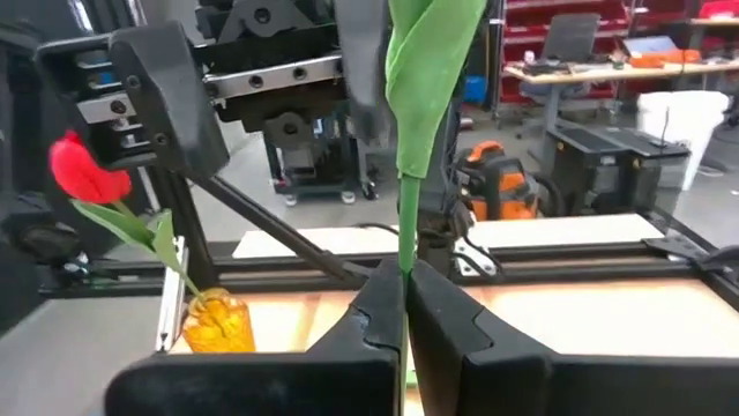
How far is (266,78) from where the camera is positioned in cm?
16.9

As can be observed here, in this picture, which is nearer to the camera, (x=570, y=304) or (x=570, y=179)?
(x=570, y=304)

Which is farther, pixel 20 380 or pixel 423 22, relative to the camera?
pixel 20 380

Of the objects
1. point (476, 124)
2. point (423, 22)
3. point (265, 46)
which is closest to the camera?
point (423, 22)

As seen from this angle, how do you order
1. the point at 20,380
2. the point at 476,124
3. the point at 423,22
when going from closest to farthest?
the point at 423,22 → the point at 20,380 → the point at 476,124

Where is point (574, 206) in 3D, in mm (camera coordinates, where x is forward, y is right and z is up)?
(2052, 1120, 21)

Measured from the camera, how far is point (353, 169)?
9.419 feet

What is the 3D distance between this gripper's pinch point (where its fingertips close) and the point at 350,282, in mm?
461

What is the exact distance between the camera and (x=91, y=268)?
0.623 meters

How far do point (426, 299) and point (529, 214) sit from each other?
1.885 m

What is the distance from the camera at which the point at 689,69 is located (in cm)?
247.6

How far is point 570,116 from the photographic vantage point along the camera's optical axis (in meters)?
3.647

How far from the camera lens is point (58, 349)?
64.47 inches

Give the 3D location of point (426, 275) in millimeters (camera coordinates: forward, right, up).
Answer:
(92, 14, -16)

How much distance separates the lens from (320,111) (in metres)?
0.191

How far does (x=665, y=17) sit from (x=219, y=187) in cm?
453.9

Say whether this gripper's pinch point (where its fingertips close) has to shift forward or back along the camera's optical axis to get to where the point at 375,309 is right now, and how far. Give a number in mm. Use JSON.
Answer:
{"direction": "back", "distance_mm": 36}

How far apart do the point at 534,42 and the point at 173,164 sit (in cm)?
430.4

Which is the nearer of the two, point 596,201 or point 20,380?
point 20,380

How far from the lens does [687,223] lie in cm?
215.1

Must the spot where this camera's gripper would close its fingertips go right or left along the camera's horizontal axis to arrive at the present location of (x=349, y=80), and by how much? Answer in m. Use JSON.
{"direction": "left", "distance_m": 0.018}

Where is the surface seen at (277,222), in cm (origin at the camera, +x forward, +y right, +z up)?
(52.8, -13.3, -1.8)

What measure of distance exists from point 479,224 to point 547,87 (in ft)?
9.380

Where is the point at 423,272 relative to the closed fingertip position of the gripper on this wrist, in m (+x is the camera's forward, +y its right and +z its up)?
(-0.014, 0.003, 0.003)

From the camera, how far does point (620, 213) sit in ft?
6.452

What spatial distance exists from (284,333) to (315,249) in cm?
12.2

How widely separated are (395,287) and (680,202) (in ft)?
9.926
